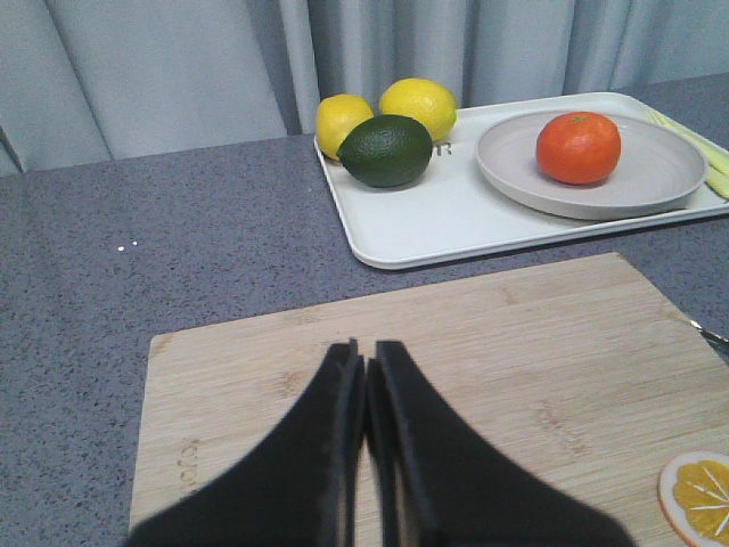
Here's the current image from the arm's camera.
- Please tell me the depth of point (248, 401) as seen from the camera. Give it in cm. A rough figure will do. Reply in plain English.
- Point (248, 401) appears at a camera distance of 30 cm.
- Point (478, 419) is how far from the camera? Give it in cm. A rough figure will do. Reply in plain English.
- The z-distance from the camera to point (478, 419) is 29 cm.
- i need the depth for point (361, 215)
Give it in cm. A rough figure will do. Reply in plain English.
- The distance from the camera to point (361, 215) is 47 cm.
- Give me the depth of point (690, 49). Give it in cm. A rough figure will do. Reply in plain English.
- The distance from the camera to point (690, 49) is 69 cm.
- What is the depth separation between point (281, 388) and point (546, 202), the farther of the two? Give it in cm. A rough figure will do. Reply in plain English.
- How much farther point (546, 202) is than point (281, 388) from the camera: 14 cm.
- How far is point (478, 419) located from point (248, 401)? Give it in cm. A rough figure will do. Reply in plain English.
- Measured point to point, point (478, 419) and point (248, 401) are 12 cm apart.
